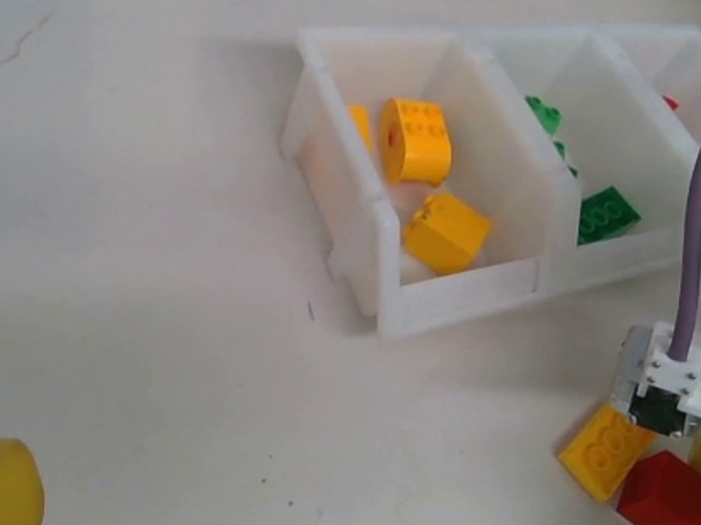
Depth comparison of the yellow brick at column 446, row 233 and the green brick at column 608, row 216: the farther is the green brick.
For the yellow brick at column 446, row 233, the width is 43 millimeters.
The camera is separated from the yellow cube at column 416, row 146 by 416 millimeters.
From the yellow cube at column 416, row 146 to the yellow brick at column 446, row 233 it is 61 millimeters.
